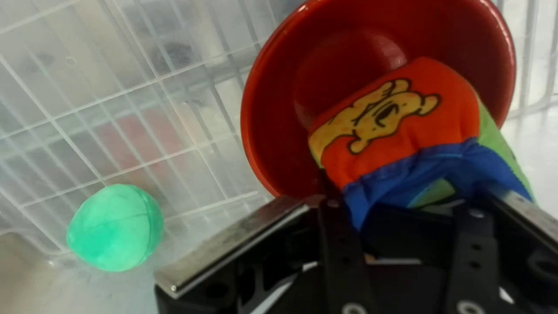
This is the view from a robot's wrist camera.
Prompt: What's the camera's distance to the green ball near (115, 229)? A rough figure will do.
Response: around 22 centimetres

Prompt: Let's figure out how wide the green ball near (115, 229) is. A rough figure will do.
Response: around 6 centimetres

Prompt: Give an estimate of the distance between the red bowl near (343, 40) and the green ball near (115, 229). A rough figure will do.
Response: around 20 centimetres

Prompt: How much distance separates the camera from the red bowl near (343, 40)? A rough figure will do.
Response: around 20 centimetres

